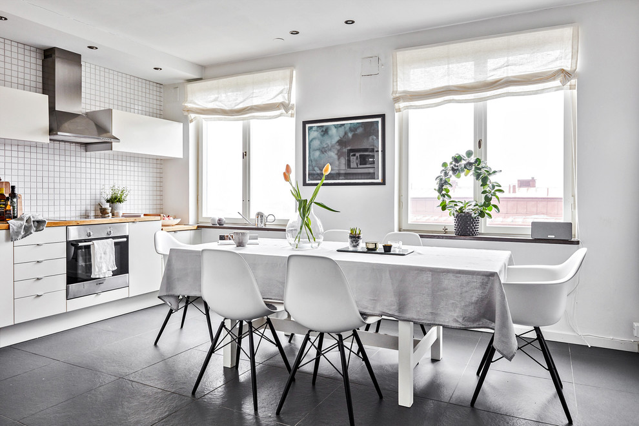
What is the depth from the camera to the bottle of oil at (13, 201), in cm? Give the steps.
Edges: (11, 185), (16, 217)
Physical span parallel to the image plane ≈ 27.9 cm
Span in pixels = √((16 − 11)² + (217 − 185)²) = 32 px
Focal length ≈ 440 px
Depth = focal length × physical span ÷ span in pixels = 440 × 27.9 ÷ 32 = 383.6 cm
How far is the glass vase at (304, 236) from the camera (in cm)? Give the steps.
Edges: (313, 207), (313, 248)
Physical span parallel to the image plane ≈ 29.6 cm
Span in pixels = 248 − 207 = 41 px
Depth = focal length × physical span ÷ span in pixels = 440 × 29.6 ÷ 41 = 317.7 cm
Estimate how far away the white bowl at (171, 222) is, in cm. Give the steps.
Edges: (161, 222), (180, 220)
Physical span parallel to the image plane ≈ 22.3 cm
Span in pixels = √((180 − 161)² + (222 − 220)²) = 19 px
Depth = focal length × physical span ÷ span in pixels = 440 × 22.3 ÷ 19 = 516.4 cm
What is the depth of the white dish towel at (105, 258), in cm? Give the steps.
Edges: (103, 239), (103, 278)
Physical span parallel to the image plane ≈ 36.0 cm
Span in pixels = 278 − 239 = 39 px
Depth = focal length × physical span ÷ span in pixels = 440 × 36.0 ÷ 39 = 406.2 cm
